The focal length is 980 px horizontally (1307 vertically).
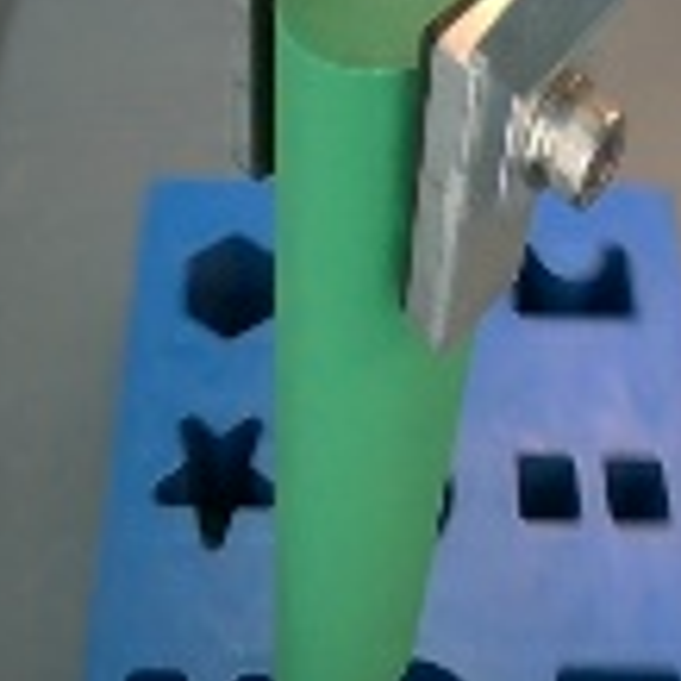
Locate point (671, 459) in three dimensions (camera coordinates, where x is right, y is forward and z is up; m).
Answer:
(0.124, 0.369, -0.034)

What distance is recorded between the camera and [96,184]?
501 millimetres

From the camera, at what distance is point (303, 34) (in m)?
0.128

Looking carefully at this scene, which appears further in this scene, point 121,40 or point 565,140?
point 121,40

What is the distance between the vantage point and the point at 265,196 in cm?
42.9

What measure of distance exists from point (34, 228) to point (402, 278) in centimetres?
37.9

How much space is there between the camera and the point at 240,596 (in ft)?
1.114

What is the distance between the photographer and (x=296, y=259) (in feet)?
0.491

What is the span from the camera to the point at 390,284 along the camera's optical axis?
0.146 m

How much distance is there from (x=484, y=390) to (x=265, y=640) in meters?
0.114

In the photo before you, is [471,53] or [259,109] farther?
[259,109]

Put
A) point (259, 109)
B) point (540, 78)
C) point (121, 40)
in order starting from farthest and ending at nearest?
1. point (121, 40)
2. point (259, 109)
3. point (540, 78)

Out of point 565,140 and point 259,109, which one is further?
point 259,109

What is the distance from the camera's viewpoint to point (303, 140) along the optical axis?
0.439 feet

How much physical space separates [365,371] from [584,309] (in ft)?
0.957

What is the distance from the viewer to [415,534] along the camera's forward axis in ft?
0.645

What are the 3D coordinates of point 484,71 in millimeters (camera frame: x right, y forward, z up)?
(16, 111, 22)

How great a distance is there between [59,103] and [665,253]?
0.317 m

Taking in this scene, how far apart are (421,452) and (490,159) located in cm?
7.0

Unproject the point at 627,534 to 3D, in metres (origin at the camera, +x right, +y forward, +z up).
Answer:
(0.103, 0.353, -0.052)

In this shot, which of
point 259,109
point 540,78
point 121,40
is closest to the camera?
point 540,78

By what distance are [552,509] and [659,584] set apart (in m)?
0.051

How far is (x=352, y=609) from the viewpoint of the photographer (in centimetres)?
20.7
